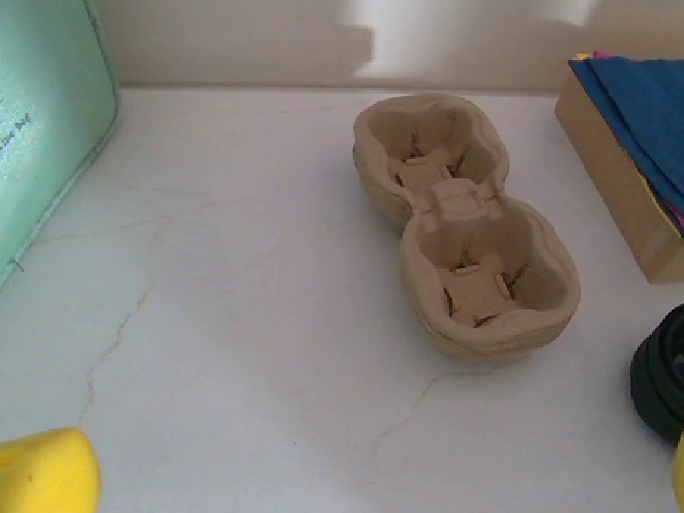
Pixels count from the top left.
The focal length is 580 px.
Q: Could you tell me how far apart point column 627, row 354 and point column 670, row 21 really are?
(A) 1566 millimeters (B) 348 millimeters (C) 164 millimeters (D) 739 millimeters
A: (B)
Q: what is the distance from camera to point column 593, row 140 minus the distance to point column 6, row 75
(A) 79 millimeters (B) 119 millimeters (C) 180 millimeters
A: (B)
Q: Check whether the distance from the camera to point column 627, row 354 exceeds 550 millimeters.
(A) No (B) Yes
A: (A)
